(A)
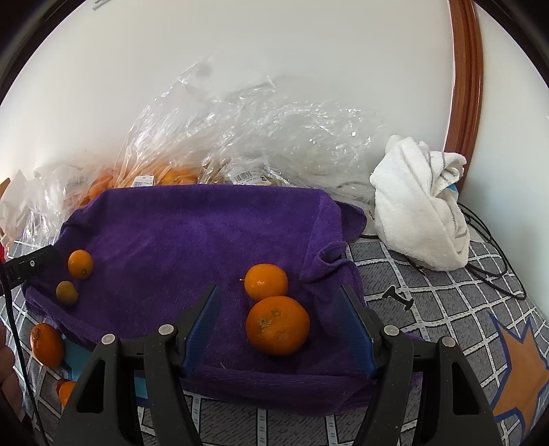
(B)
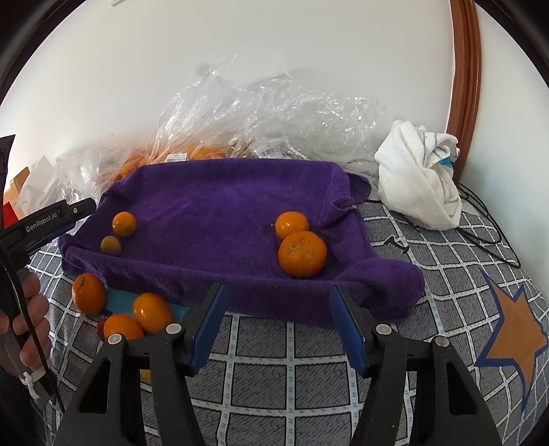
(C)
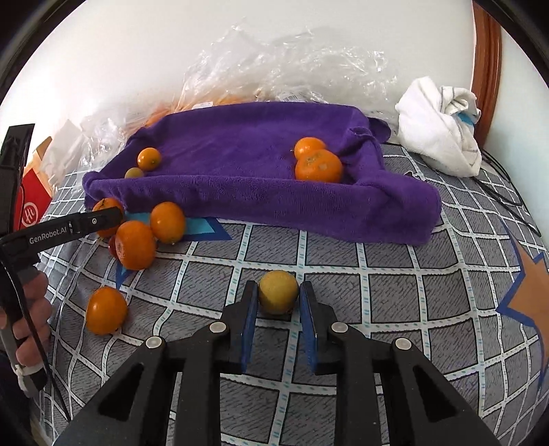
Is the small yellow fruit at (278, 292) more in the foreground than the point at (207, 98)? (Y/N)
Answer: Y
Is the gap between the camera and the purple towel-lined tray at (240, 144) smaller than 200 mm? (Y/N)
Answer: N
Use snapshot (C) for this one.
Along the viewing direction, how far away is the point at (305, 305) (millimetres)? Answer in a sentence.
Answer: Along the camera's viewing axis, the point at (305, 305) is 95 mm out.
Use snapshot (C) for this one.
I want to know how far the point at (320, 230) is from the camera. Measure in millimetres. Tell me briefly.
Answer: The scene depth at the point at (320, 230) is 154 mm.
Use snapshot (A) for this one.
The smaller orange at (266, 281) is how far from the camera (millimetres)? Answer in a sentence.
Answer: The smaller orange at (266, 281) has a depth from the camera of 148 mm.
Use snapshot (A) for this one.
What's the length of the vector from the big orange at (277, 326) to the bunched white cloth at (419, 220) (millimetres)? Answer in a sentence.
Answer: The big orange at (277, 326) and the bunched white cloth at (419, 220) sit about 166 mm from each other.
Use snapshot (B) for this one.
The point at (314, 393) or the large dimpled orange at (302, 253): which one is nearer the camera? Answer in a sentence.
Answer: Looking at the point at (314, 393) and the large dimpled orange at (302, 253), the camera sits closer to the point at (314, 393).
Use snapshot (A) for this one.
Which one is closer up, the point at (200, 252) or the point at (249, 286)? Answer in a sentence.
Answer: Weighing the point at (200, 252) against the point at (249, 286) for camera distance, the nearer is the point at (249, 286).
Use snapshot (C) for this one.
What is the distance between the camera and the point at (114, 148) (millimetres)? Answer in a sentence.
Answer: The estimated depth of the point at (114, 148) from the camera is 291 mm.
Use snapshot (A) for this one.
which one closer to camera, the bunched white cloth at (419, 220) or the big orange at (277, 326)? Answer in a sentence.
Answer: Comparing the bunched white cloth at (419, 220) with the big orange at (277, 326), the nearer to the camera is the big orange.
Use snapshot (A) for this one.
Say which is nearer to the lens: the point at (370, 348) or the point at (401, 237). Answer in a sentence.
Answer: Checking the point at (370, 348) against the point at (401, 237), the one with less depth is the point at (370, 348).
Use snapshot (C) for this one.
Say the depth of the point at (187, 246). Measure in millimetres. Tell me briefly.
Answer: The point at (187, 246) sits 160 mm from the camera.
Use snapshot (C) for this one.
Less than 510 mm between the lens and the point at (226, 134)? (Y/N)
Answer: Y
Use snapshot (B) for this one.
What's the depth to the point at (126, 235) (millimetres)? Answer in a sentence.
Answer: From the lens, the point at (126, 235) is about 212 mm away.
